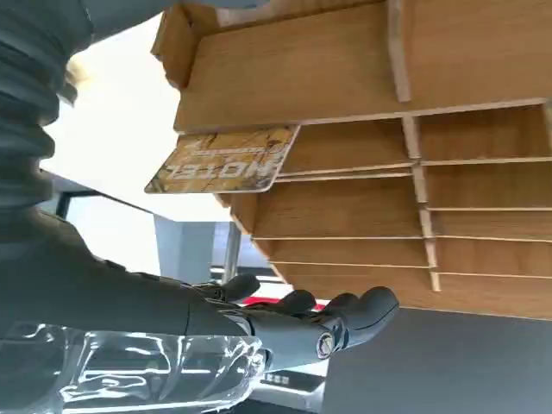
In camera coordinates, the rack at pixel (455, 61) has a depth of 12.3 cm.
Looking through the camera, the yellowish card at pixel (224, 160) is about 14.3 cm away.
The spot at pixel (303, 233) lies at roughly 21.0 cm from the camera.
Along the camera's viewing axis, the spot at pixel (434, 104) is 12.1 cm out.
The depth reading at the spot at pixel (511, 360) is 25.9 cm.
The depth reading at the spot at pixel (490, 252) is 18.6 cm.
